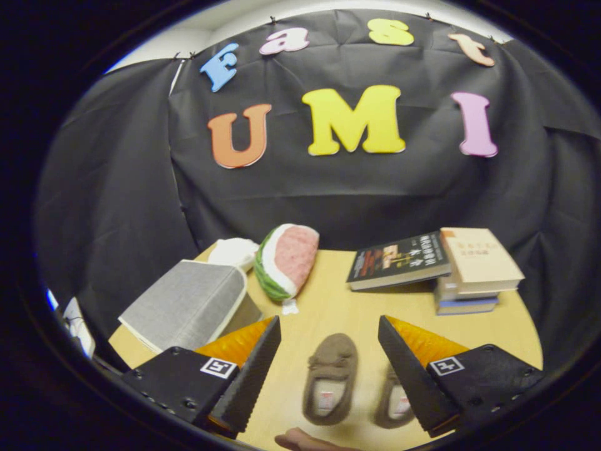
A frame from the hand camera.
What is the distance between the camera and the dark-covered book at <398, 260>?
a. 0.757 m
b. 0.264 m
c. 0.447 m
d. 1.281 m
c.
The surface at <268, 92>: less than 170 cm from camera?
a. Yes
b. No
a.
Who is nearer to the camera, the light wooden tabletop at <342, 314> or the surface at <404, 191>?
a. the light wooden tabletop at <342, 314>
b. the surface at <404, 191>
a.
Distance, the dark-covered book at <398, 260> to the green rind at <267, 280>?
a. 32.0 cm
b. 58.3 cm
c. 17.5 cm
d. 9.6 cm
a.
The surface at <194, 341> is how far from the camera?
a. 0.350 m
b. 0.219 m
b.
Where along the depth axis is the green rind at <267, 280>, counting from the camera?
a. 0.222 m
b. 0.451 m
b.
